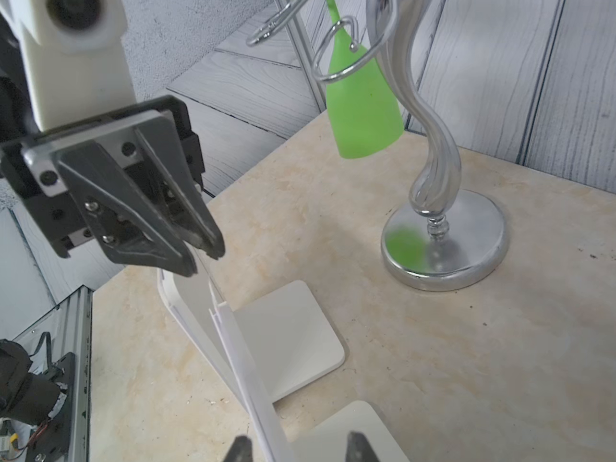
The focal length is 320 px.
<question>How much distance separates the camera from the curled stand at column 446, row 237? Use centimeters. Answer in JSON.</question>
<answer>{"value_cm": 38.6}</answer>
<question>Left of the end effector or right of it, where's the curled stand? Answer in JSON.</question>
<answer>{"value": "right"}</answer>
